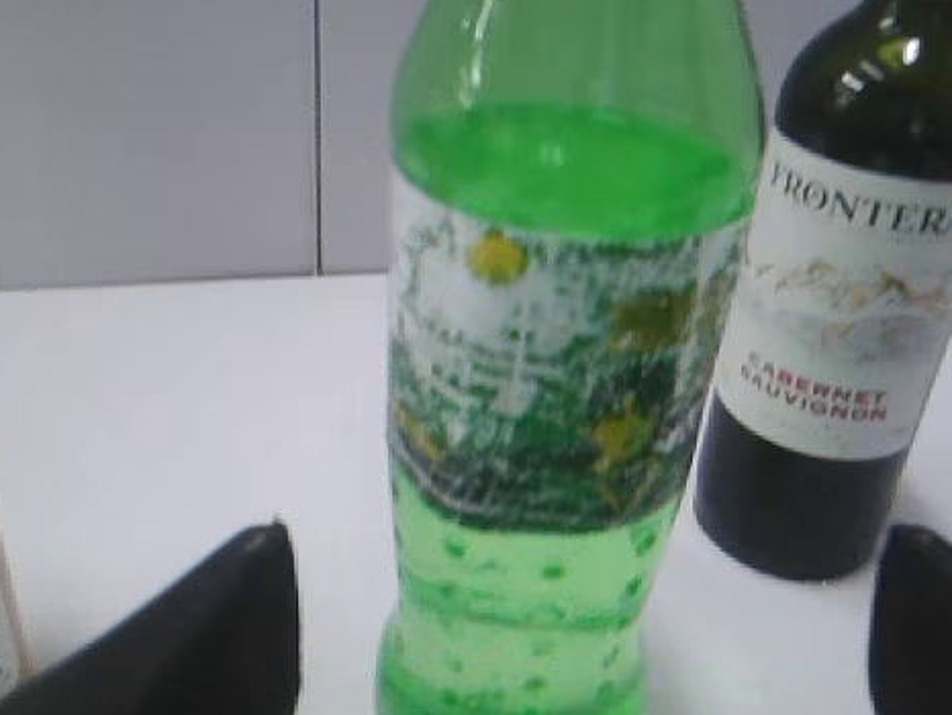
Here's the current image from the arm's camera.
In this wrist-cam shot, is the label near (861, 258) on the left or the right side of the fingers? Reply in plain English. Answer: I'm going with right.
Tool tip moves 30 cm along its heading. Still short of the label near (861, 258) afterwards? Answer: no
